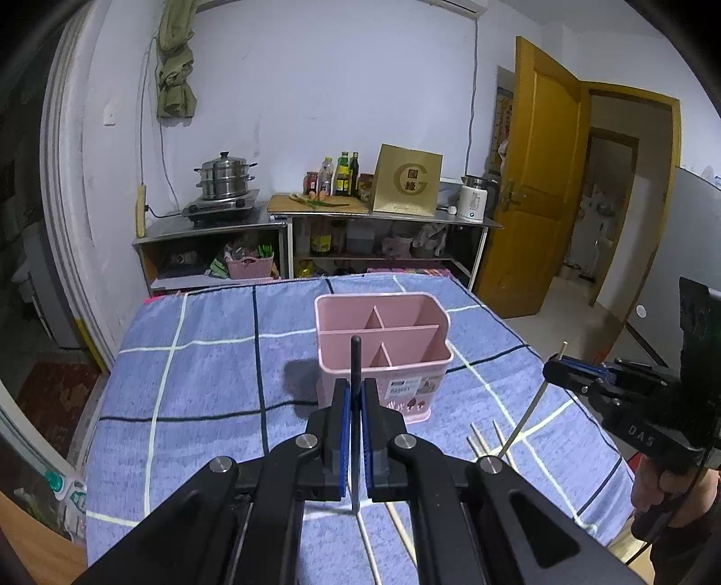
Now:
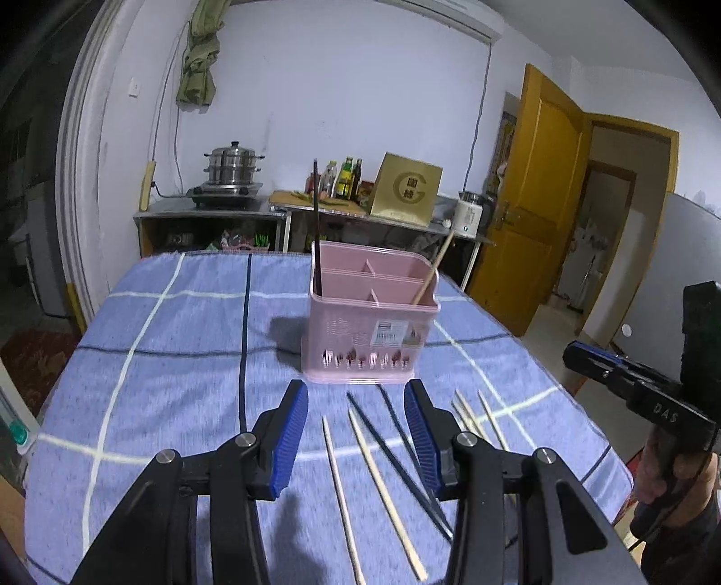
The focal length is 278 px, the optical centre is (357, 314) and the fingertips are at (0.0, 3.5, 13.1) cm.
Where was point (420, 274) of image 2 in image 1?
[430, 317]
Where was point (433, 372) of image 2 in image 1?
[449, 405]
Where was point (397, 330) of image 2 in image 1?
[410, 385]
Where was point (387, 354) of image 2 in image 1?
[402, 403]
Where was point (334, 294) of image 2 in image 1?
[343, 365]
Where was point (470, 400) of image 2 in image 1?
[485, 432]
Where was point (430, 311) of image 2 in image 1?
[443, 362]
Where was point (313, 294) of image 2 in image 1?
[323, 365]
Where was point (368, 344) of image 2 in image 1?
[383, 398]
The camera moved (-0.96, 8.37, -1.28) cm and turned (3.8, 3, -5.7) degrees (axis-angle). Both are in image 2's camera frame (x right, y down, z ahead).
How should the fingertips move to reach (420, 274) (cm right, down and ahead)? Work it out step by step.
In image 1: (430, 317)
Lens distortion: small
Corrected for the turn = (430, 317) rotated by (-3.8, -3, 5.7) degrees = (413, 342)
Shift in y = 342 - 274 = 68 px
Pixels from centre = 342 - 314 = 28 px
Depth = (focal length * move down - pixels from centre * move ahead) / shift = (278 * 8.37 - 28 * (-1.28)) / 68 = (2326.86 - (-35.84)) / 68 = 2362.7 / 68 = 34.7 cm
Right of the camera ~ 8.1 cm
Down from the camera ~ -5.2 cm
From the fingertips = (right, down, depth) - fingertips = (8.1, -5.2, 34.7) - (0.0, 3.5, 13.1) = (8.1, -8.7, 21.6) cm
Would the fingertips close on that exact spot? no
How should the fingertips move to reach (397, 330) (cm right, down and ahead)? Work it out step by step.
In image 1: (410, 385)
Lens distortion: small
Corrected for the turn = (410, 385) rotated by (-3.8, -3, 5.7) degrees = (388, 409)
Shift in y = 409 - 330 = 79 px
Pixels from centre = 409 - 314 = 95 px
Depth = (focal length * move down - pixels from centre * move ahead) / shift = (278 * 8.37 - 95 * (-1.28)) / 79 = (2326.86 - (-121.6)) / 79 = 2448.46 / 79 = 31.0 cm
Right of the camera = (x - centre x) * depth / focal length = (397 - 357) * 31.0 / 278 = 4.5 cm
Down from the camera = (y - centre y) * depth / focal length = (330 - 314) * 31.0 / 278 = 1.8 cm
From the fingertips = (right, down, depth) - fingertips = (4.5, 1.8, 31.0) - (0.0, 3.5, 13.1) = (4.5, -1.7, 17.9) cm
Would the fingertips close on that exact spot? no
